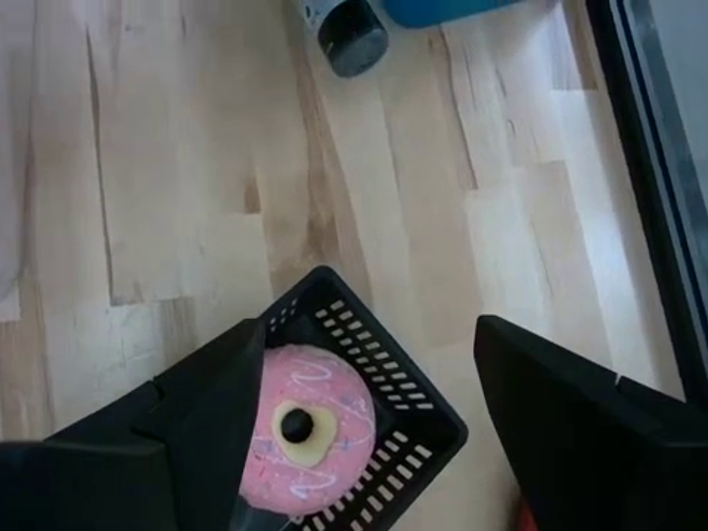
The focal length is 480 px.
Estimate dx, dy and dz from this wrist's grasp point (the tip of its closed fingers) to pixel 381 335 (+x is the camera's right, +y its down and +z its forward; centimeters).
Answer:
(0.7, 1.7, 12.5)

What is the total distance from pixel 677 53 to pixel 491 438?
159.3 cm

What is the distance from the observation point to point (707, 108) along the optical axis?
1.41 m

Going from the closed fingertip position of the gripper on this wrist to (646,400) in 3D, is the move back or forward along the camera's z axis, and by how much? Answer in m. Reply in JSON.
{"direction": "back", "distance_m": 0.042}

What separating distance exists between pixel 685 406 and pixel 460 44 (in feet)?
1.07

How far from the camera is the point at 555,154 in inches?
13.58

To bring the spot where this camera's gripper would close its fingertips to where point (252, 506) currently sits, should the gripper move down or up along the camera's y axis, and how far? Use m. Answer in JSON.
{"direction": "down", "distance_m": 0.100}

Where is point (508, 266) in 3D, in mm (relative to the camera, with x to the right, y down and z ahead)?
(101, 0, 320)

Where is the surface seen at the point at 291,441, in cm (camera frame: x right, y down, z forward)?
(-3.2, 9.0, 24.4)

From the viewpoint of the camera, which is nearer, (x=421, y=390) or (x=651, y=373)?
(x=421, y=390)

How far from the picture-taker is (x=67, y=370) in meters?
0.24

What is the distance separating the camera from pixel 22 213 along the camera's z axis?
247 mm

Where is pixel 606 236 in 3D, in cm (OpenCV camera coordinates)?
(17.9, -2.0, 34.5)

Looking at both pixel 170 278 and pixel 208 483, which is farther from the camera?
pixel 170 278

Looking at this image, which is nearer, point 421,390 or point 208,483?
point 208,483

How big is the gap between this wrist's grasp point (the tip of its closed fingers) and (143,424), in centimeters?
5.9

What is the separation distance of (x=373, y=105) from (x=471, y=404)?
0.656ft

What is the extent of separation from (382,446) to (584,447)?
20.9 centimetres

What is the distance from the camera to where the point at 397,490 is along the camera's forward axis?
23.1 centimetres

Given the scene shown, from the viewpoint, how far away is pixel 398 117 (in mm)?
317

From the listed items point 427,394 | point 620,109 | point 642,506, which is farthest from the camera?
point 620,109

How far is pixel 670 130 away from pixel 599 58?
76 mm

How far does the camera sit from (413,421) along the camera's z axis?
259 mm

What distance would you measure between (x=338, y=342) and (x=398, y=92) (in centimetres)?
17.1

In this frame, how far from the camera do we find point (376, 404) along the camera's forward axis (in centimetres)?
27.6

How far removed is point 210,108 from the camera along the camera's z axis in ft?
0.93

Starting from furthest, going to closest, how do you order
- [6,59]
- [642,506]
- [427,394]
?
[6,59] → [427,394] → [642,506]
